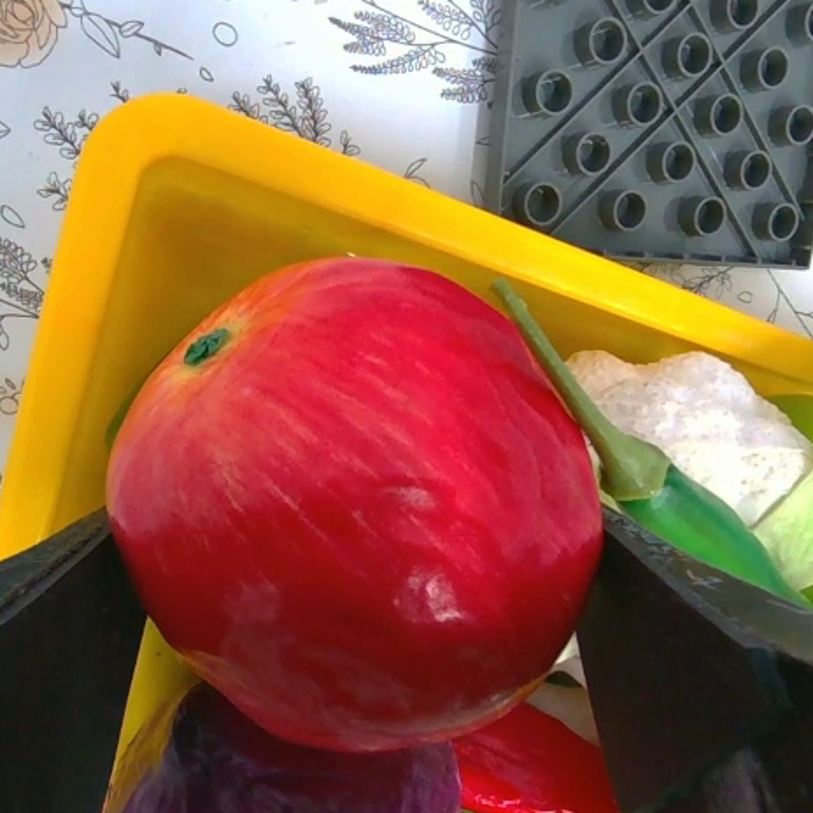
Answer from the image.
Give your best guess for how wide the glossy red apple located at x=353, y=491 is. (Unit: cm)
7.0 centimeters
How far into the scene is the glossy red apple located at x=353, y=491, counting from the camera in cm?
9.8 centimeters
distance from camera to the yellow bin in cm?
16.7 centimeters
